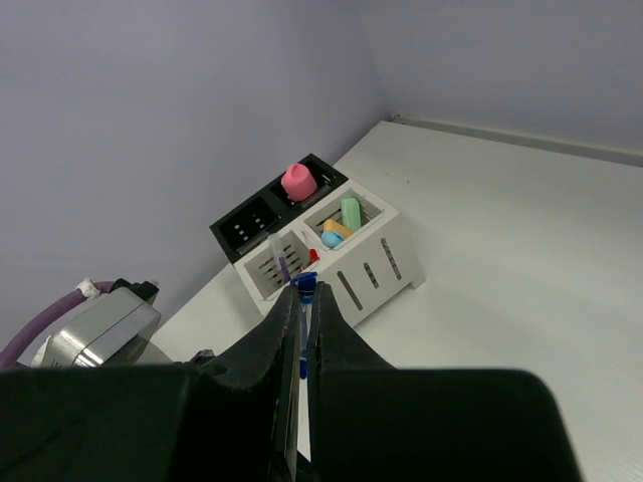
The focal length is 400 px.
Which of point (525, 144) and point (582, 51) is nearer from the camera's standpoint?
point (582, 51)

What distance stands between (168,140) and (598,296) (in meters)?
0.60

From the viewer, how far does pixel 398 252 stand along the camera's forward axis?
18.43 inches

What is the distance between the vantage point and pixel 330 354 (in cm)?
8.3

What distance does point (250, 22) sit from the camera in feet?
2.01

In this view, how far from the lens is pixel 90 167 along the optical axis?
1.791 feet

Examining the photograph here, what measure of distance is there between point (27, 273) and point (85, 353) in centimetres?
50.3

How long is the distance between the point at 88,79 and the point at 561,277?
631 mm

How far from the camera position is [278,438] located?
0.06m

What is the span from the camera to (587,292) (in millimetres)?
427

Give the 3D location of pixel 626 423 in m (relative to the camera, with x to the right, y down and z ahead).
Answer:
(0.262, 0.155, 0.339)

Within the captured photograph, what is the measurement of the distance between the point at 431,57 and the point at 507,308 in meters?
0.46

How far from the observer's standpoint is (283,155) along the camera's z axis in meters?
0.73

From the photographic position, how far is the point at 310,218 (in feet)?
1.64

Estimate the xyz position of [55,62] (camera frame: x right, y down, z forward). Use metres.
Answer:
(-0.329, -0.223, 0.482)

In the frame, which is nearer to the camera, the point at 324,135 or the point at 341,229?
the point at 341,229

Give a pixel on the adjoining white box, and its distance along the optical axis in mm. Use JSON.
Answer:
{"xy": [372, 265], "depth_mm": 458}

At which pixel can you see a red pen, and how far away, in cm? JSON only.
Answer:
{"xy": [311, 255], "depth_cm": 43.8}

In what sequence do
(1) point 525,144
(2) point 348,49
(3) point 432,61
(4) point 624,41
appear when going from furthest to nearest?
(2) point 348,49 > (3) point 432,61 > (1) point 525,144 > (4) point 624,41
